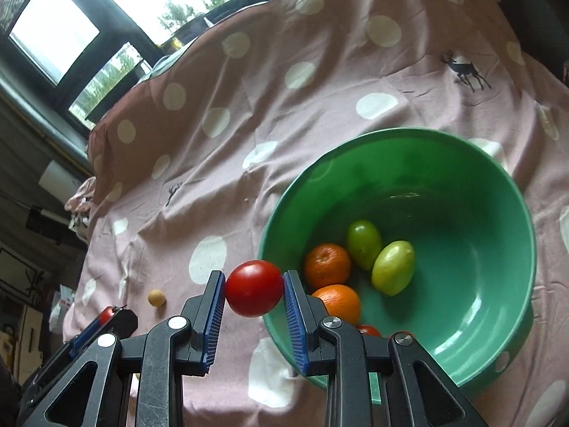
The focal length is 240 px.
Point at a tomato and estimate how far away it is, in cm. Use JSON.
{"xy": [254, 286], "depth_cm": 11.0}
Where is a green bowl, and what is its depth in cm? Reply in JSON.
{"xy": [428, 188], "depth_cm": 19.0}
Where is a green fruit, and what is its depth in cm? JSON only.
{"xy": [393, 267], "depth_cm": 16.1}
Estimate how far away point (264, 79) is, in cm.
44.1
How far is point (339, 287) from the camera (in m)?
0.177
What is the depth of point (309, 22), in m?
0.382
